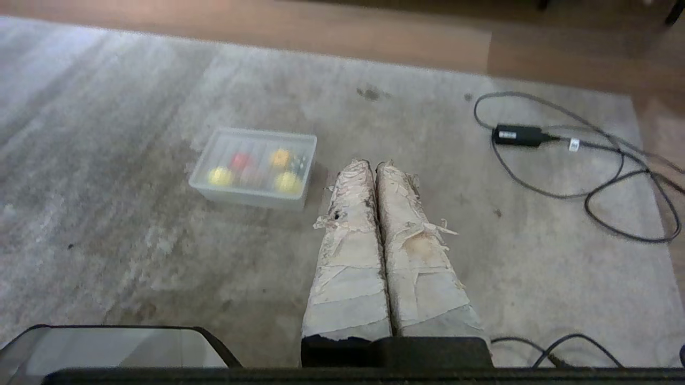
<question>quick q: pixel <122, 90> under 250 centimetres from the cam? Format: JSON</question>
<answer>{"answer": true}</answer>
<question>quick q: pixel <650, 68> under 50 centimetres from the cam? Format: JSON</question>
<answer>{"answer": false}</answer>
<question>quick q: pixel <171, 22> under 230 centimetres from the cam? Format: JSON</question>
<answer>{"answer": true}</answer>
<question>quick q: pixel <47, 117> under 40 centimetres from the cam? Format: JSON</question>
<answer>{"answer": false}</answer>
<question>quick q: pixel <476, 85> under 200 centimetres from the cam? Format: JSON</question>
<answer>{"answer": true}</answer>
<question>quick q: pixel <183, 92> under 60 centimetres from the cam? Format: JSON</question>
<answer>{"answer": false}</answer>
